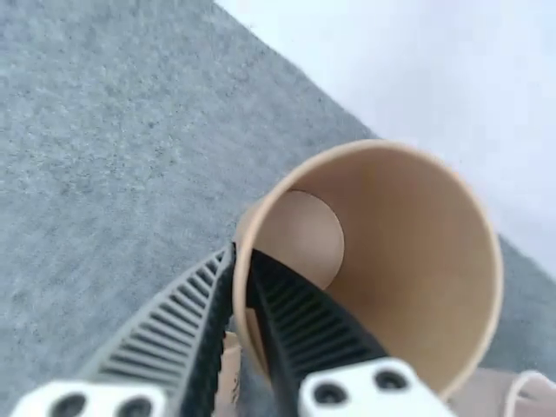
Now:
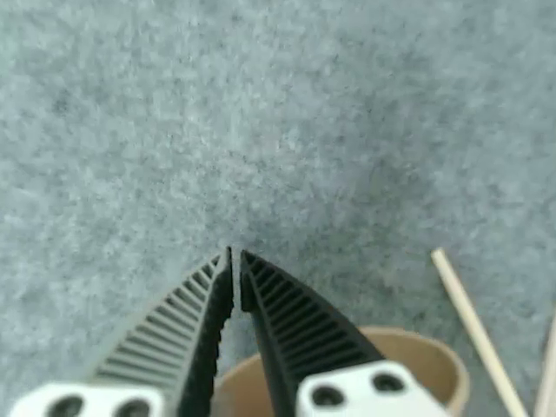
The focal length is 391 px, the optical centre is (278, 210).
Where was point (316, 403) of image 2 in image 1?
on the gripper
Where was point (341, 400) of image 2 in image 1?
on the gripper
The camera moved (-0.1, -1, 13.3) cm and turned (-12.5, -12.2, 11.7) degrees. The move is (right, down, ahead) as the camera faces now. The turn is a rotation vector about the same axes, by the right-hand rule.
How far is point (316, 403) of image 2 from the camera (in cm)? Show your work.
Same point in image 1: it moves with the camera, so can't triangulate
Estimated depth ≈ 7.3 cm
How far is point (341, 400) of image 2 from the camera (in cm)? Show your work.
Same point in image 1: it moves with the camera, so can't triangulate
Estimated depth ≈ 7.2 cm
